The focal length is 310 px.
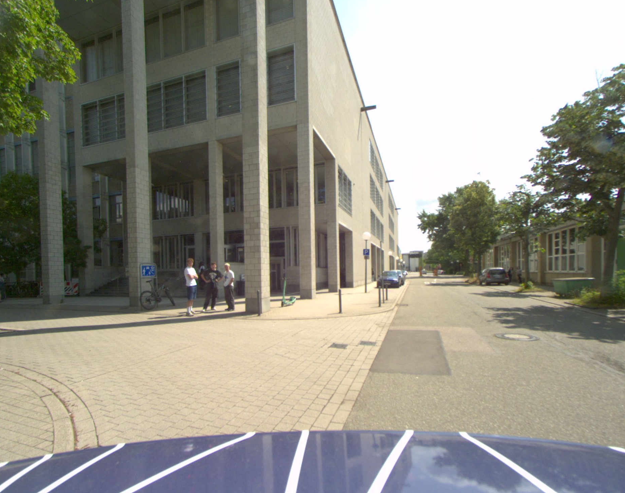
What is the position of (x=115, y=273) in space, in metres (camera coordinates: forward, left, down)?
(22.69, 14.83, 2.06)

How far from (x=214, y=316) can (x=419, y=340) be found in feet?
22.6

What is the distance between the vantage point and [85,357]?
5447mm

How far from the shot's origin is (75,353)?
5713 millimetres

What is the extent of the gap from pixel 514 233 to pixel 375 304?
1268 centimetres

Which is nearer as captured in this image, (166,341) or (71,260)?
(166,341)

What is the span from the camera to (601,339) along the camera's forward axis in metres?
6.84

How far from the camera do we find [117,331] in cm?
773

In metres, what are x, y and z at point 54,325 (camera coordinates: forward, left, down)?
(8.88, 7.77, 2.38)

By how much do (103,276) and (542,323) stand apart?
25.4 meters

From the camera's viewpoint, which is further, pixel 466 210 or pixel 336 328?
pixel 466 210

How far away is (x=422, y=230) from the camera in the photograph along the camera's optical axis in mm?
70064

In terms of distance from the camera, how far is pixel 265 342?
273 inches

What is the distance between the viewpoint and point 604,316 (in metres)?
9.90

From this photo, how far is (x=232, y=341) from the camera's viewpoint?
6946 mm

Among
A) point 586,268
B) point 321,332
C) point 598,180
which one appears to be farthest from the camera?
point 586,268

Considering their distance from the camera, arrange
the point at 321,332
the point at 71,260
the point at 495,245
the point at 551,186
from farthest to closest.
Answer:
1. the point at 495,245
2. the point at 71,260
3. the point at 551,186
4. the point at 321,332

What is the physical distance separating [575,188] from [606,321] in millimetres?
5810

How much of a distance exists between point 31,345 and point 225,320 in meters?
4.68

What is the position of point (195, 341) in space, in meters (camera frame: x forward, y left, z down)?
(6.89, 2.73, 2.22)

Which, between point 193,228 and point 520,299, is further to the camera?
point 193,228

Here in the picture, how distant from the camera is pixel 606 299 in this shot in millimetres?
10982

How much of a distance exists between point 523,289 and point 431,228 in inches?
2051
